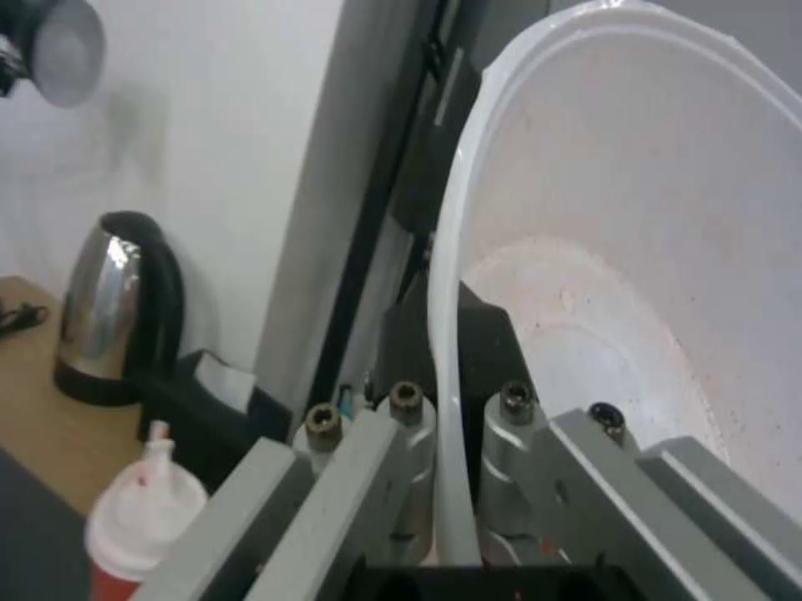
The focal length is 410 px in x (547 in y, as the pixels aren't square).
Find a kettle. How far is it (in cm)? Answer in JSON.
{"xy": [124, 301], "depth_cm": 65.1}
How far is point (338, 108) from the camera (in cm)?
65.6
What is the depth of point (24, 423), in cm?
59.0
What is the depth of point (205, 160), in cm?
72.3
